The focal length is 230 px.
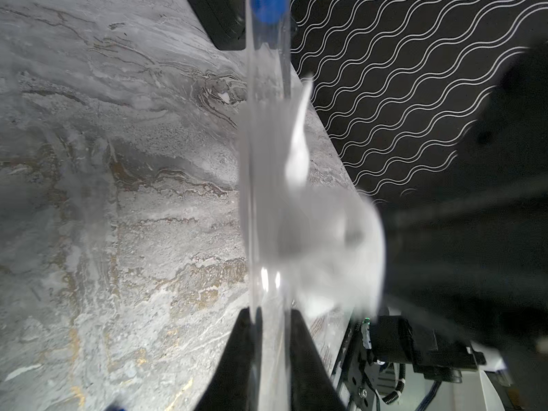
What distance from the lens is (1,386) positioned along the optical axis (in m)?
0.14

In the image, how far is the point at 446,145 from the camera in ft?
1.63

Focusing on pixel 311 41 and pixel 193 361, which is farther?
pixel 311 41

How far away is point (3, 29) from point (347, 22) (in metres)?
0.57

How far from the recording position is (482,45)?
0.41 metres

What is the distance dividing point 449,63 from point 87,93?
59.6cm

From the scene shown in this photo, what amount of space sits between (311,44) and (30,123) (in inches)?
22.80

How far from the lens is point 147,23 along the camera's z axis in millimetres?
280

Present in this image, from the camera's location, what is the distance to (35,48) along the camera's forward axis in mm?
189

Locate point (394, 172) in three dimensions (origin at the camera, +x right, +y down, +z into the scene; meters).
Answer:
(0.299, -0.080, 0.571)

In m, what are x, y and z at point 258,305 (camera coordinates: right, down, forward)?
(-0.006, 0.035, 0.088)

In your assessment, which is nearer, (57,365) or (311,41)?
(57,365)

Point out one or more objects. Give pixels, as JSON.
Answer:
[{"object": "tube", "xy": [266, 107]}]

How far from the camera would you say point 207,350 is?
220mm

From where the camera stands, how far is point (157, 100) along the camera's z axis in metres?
0.26

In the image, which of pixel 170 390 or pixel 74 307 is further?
pixel 170 390

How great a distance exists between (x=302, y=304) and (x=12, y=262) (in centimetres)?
19.0

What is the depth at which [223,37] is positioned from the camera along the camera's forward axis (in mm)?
350
